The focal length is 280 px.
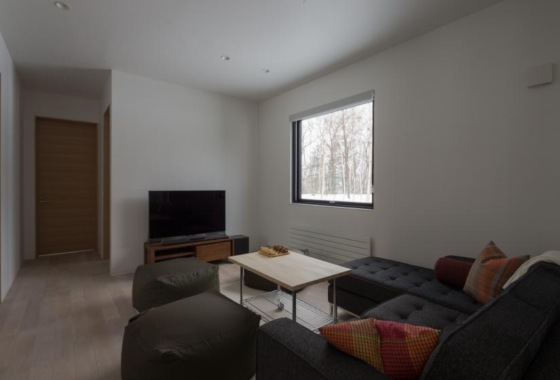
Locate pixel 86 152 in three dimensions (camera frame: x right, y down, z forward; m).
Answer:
(-3.49, -0.68, 5.13)

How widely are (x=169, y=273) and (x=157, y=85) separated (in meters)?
2.80

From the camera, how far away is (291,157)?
4484 millimetres

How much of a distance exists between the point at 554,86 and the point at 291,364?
2.61 meters

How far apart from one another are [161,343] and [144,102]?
3.46 metres

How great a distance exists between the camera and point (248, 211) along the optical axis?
5059 millimetres

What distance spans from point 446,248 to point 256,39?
2766 mm

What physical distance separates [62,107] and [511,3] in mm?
6061

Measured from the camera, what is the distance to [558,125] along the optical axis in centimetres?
205

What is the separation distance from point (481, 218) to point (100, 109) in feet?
18.9

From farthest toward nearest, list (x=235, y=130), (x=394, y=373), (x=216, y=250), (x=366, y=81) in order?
1. (x=235, y=130)
2. (x=216, y=250)
3. (x=366, y=81)
4. (x=394, y=373)

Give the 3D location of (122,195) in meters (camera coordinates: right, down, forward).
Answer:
(-2.12, 0.07, 3.83)

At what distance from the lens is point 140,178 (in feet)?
13.0

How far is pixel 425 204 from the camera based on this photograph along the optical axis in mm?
2801

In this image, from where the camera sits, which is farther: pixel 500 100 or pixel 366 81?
pixel 366 81

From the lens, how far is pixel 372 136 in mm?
3316

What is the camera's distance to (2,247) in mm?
2908

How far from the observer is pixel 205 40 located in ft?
9.66

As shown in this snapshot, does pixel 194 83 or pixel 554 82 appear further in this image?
pixel 194 83

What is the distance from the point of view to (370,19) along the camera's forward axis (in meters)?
2.55

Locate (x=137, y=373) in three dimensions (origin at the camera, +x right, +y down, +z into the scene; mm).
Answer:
(-737, 949, 1471)

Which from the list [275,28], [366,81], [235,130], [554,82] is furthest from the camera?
[235,130]

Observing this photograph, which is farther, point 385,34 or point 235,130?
point 235,130
